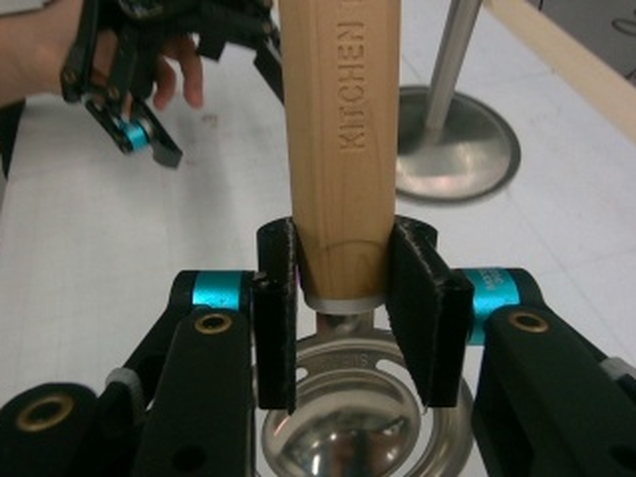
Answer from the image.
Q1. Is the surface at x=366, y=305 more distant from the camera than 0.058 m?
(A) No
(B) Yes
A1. (B)

